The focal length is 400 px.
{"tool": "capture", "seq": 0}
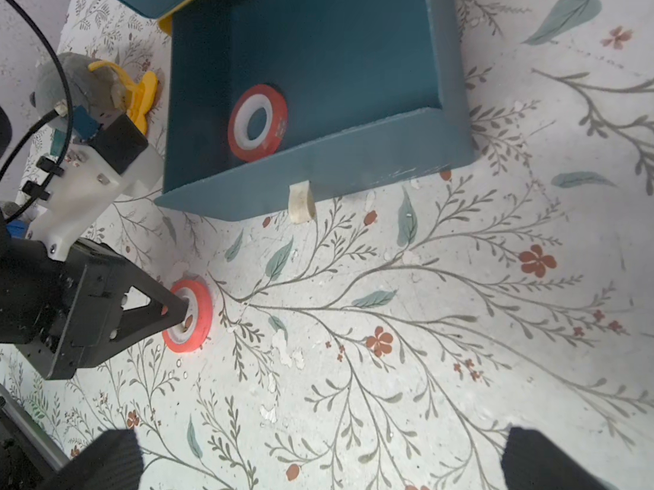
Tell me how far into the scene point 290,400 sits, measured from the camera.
0.253m

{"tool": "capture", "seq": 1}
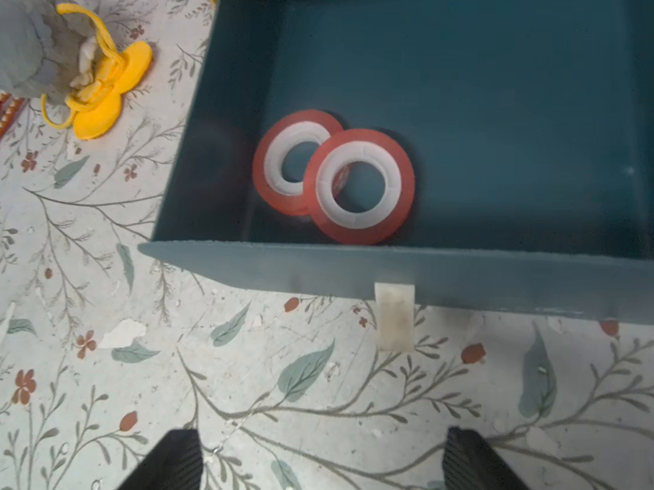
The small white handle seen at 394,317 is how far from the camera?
0.139m

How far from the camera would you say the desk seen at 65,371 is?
0.229m

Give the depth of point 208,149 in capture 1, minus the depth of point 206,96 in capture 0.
-0.113m

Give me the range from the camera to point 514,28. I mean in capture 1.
0.196m

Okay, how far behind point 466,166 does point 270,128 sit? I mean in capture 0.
0.073m

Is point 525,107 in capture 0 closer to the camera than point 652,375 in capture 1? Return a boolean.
False

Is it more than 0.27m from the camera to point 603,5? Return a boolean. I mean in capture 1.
False

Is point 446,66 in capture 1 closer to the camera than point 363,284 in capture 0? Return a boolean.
True

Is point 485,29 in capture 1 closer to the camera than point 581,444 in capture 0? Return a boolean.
False

